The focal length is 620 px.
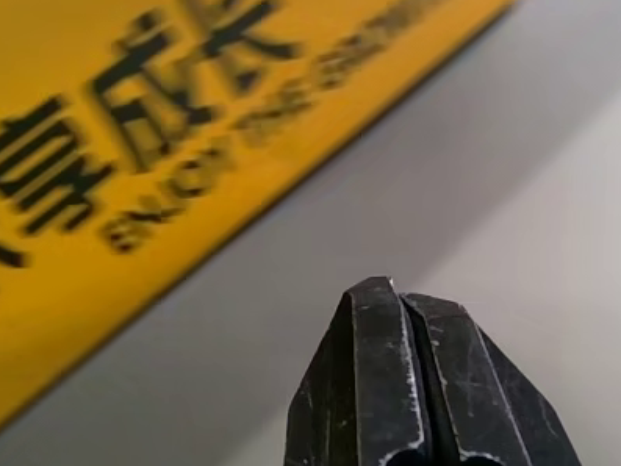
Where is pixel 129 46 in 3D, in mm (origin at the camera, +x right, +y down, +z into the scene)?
(-22, -22, 78)

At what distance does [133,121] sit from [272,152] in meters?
0.022

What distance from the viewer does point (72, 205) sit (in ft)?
0.291

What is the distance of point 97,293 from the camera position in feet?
0.318

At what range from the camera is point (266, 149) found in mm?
98

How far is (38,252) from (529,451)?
69 mm

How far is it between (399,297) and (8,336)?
0.057 m

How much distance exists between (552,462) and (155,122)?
0.066m

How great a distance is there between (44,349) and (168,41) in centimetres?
4.9

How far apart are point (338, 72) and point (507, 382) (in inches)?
2.16

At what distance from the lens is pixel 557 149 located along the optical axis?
0.444 feet

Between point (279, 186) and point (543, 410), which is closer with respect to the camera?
point (543, 410)

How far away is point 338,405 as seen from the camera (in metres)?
0.067

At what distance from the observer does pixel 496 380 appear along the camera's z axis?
7.0 cm

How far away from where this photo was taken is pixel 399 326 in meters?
0.077

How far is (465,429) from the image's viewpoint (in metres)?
0.062

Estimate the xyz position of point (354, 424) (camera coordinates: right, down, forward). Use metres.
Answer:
(0.005, 0.020, 0.064)

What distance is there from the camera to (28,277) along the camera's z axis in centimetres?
8.9

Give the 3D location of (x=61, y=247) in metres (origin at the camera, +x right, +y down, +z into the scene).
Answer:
(-0.035, 0.002, 0.090)
